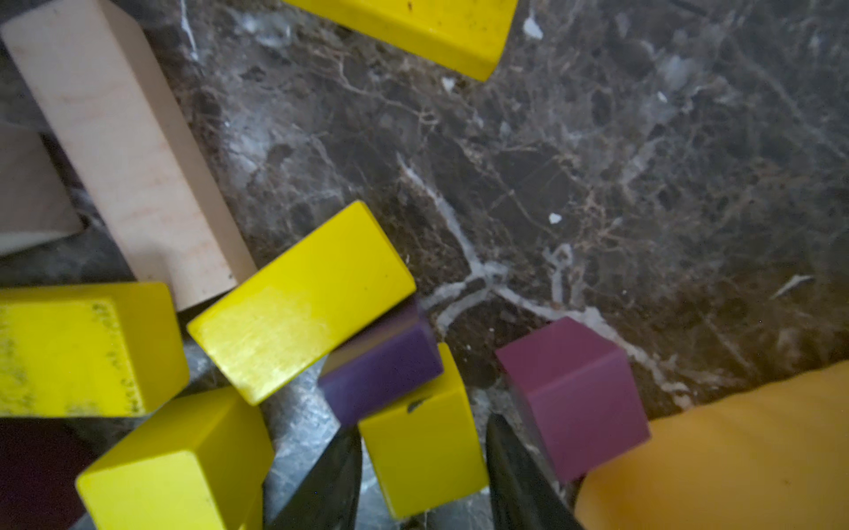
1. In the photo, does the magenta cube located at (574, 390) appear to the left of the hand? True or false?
False
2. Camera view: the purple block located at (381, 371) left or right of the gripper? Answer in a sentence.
The purple block located at (381, 371) lies to the gripper's left.
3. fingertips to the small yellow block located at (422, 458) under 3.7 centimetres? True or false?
True
